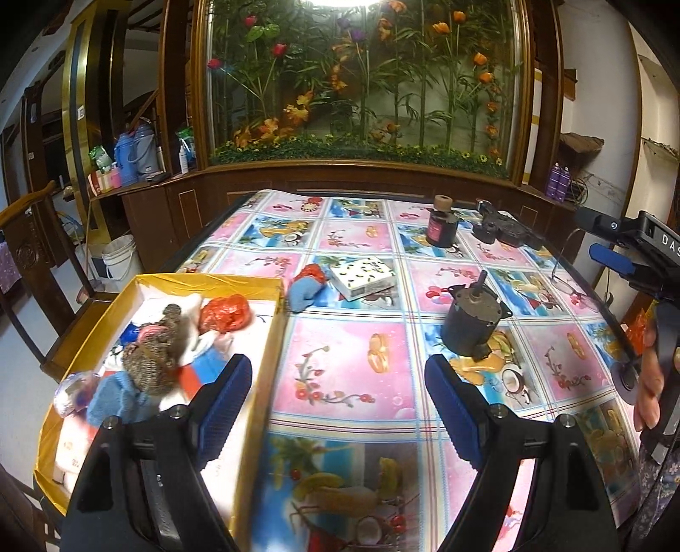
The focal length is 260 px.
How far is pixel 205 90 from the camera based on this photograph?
1011 mm

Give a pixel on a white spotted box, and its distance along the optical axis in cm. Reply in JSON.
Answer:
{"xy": [364, 276], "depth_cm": 33.6}

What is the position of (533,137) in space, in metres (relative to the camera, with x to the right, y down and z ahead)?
(1.218, -0.929, 1.089)

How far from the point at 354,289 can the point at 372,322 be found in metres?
0.05

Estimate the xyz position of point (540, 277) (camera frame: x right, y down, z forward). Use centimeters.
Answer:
(38.8, -1.6, 39.2)

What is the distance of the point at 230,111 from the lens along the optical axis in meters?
1.13

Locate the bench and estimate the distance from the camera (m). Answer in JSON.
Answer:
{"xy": [349, 374], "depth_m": 0.248}

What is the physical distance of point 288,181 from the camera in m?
1.28

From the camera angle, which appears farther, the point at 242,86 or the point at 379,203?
the point at 242,86

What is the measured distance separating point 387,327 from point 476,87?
1.48m

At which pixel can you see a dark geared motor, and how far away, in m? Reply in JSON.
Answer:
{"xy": [472, 319], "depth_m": 0.233}

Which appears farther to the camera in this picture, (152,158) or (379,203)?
(152,158)

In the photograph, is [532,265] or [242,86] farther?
[242,86]

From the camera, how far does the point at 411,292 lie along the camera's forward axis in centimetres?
35.1

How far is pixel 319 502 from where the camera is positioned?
145 millimetres

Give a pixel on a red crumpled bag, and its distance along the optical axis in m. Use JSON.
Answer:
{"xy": [225, 314], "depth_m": 0.259}

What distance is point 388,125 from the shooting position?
1.17 metres

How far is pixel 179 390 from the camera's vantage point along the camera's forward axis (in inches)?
7.21

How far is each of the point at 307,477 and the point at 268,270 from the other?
0.968 ft

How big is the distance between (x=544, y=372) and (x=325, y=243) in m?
0.40

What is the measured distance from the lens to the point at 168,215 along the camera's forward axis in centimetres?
124.9

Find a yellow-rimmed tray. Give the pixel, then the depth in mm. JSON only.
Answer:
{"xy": [204, 281], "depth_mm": 303}
